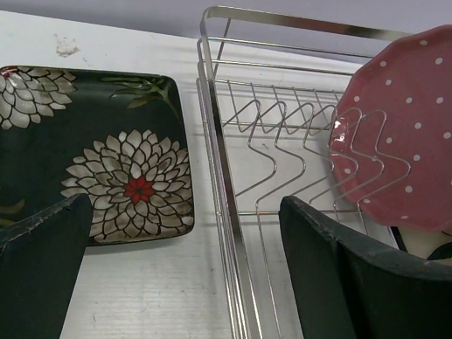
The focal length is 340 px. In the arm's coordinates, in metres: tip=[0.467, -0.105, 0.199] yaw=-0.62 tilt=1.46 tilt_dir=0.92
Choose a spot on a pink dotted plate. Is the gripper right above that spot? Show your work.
Pink dotted plate: at (409, 108)
Going straight down, the gripper lands at: (136, 293)
Gap right in the image ≈ 0.246 m
Gap up in the image ≈ 0.168 m
Image right, in the arm's axes = (cos(yaw), sin(yaw)) = (cos(-0.62), sin(-0.62)) = (0.814, -0.581)
Image up, in the arm's axes = (-sin(yaw), cos(yaw)) = (0.581, 0.814)
Move = gap right * image right + gap up * image up = 0.246 * (0.814, -0.581) + 0.168 * (0.581, 0.814) = (0.298, -0.006) m
Goal = tip + move = (0.467, -0.105) + (0.298, -0.006) = (0.765, -0.111) m
Distance to move = sqrt(0.298^2 + (-0.006)^2) = 0.298 m
Lined up (within 0.02 m)? 0.298 >= 0.02, so no
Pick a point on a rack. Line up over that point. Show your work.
Rack: at (269, 100)
Going straight down, the gripper lands at: (136, 293)
Gap right in the image ≈ 0.148 m
Gap up in the image ≈ 0.248 m
Image right, in the arm's axes = (cos(yaw), sin(yaw)) = (cos(-0.62), sin(-0.62)) = (0.814, -0.581)
Image up, in the arm's axes = (-sin(yaw), cos(yaw)) = (0.581, 0.814)
Move = gap right * image right + gap up * image up = 0.148 * (0.814, -0.581) + 0.248 * (0.581, 0.814) = (0.265, 0.116) m
Goal = tip + move = (0.467, -0.105) + (0.265, 0.116) = (0.732, 0.011) m
Distance to move = sqrt(0.265^2 + 0.116^2) = 0.289 m
Already lined up (within 0.02 m)? 0.289 >= 0.02, so no
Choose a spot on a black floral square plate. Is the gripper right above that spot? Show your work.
Black floral square plate: at (100, 134)
Going straight down, the gripper lands at: (136, 293)
Gap right in the image ≈ -0.054 m
Gap up in the image ≈ 0.153 m
Image right, in the arm's axes = (cos(yaw), sin(yaw)) = (cos(-0.62), sin(-0.62)) = (0.814, -0.581)
Image up, in the arm's axes = (-sin(yaw), cos(yaw)) = (0.581, 0.814)
Move = gap right * image right + gap up * image up = -0.054 * (0.814, -0.581) + 0.153 * (0.581, 0.814) = (0.045, 0.156) m
Goal = tip + move = (0.467, -0.105) + (0.045, 0.156) = (0.512, 0.051) m
Distance to move = sqrt(0.045^2 + 0.156^2) = 0.162 m
Lined up (within 0.02 m)? 0.162 >= 0.02, so no
